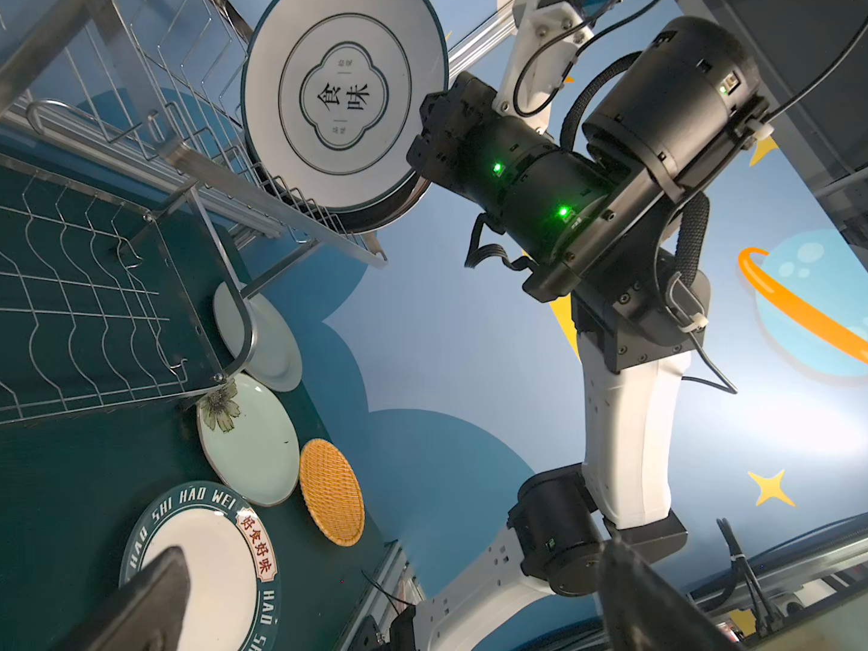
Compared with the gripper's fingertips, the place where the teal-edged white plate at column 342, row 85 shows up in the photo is higher.
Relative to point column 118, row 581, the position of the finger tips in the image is higher.
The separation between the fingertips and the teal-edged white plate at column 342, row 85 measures 37.8 cm.
